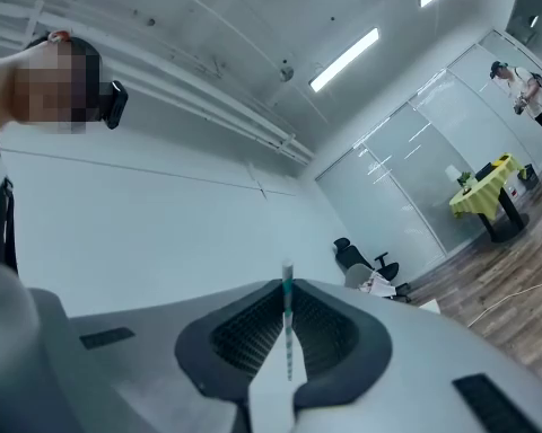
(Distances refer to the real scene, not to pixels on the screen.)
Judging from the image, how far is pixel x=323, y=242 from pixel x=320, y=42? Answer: roughly 3.04 metres
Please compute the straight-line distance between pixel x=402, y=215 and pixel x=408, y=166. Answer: roughly 0.75 metres
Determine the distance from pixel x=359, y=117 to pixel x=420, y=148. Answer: roughly 1.13 metres
